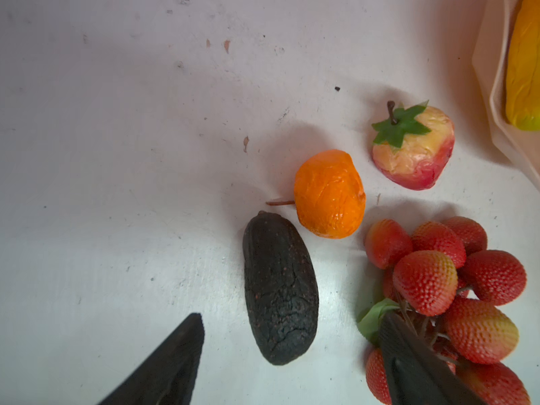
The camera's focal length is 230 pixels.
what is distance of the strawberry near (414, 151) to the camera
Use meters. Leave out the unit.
0.146
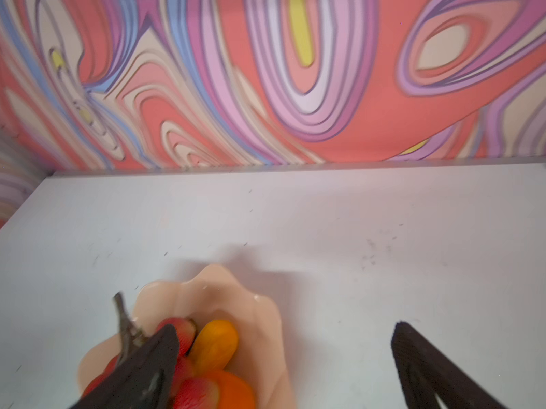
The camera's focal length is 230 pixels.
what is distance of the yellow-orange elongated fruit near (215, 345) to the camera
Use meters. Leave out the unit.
0.281
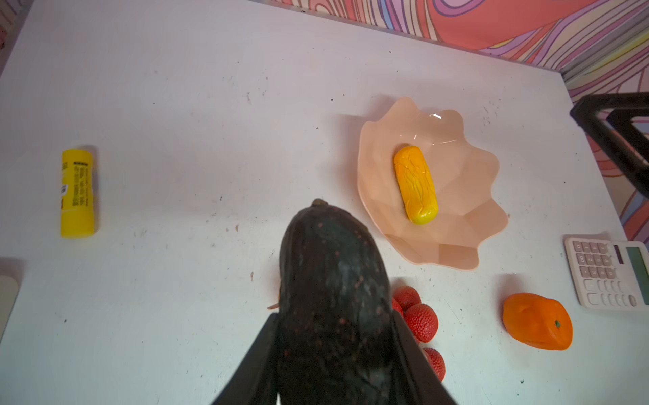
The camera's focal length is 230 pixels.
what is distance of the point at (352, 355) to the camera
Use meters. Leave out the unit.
0.070
